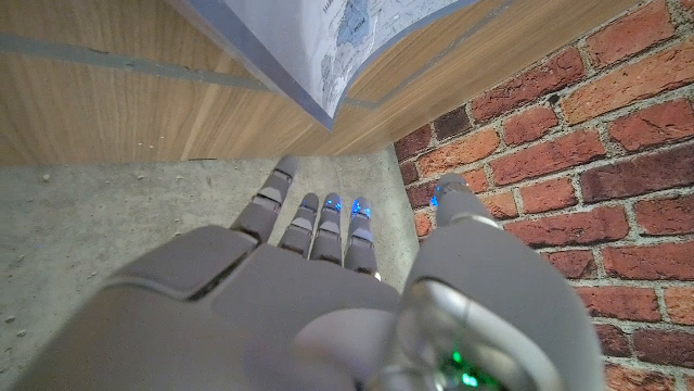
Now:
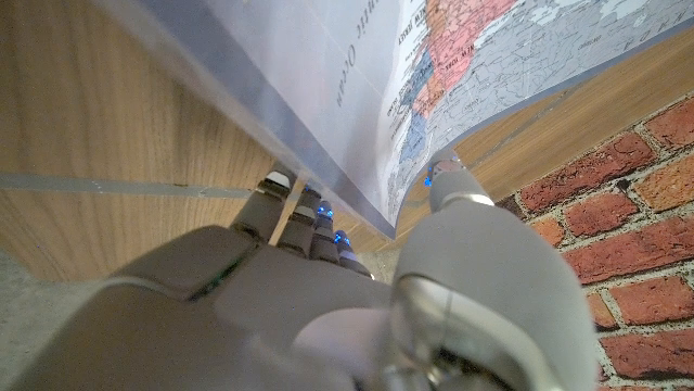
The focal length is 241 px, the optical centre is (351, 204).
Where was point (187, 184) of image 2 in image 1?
[108, 51]
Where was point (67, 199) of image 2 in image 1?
out of view
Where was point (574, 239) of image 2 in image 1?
[505, 147]
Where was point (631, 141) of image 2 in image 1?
[571, 57]
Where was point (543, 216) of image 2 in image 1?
[486, 127]
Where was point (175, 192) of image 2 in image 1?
[93, 61]
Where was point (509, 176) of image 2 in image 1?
[462, 82]
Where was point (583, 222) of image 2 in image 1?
[515, 132]
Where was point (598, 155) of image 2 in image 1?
[542, 69]
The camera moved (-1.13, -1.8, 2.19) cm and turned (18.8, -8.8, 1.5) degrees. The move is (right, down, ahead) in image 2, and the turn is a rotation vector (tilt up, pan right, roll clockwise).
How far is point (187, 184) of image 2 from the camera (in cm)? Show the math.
Match in image 1: (108, 51)
Lens distortion: small, but non-square pixels can throw off triangulation
Estimated depth ≈ 21.5 cm
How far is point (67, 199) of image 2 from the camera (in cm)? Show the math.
Match in image 1: out of view, so can't triangulate
Estimated depth ≈ 19.1 cm
